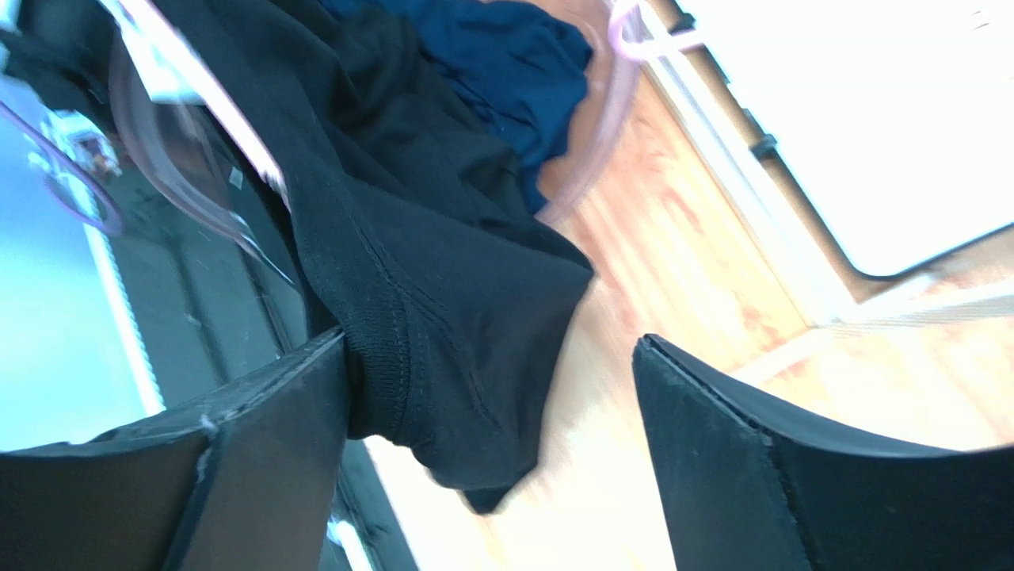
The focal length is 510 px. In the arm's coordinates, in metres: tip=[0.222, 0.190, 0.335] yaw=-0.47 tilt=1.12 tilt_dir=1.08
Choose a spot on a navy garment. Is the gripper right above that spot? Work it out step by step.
Navy garment: at (508, 54)
Going straight down, the gripper lands at: (492, 386)
Offset right in the picture ≈ 0.015 m
Offset up in the picture ≈ 0.314 m
Picture right, in the arm's axes = (cos(yaw), sin(yaw)) = (cos(-0.47), sin(-0.47)) = (0.892, -0.453)
Picture up, in the arm's axes = (-sin(yaw), cos(yaw)) = (0.453, 0.892)
Move = offset right × picture right + offset up × picture up = 0.015 × (0.892, -0.453) + 0.314 × (0.453, 0.892) = (0.156, 0.273) m
Target = tip + move = (0.222, 0.190) + (0.156, 0.273) = (0.378, 0.463) m
Length of the move = √(0.156² + 0.273²) = 0.314 m
Lined up (within 0.02 m)? 0.314 ≥ 0.02, so no
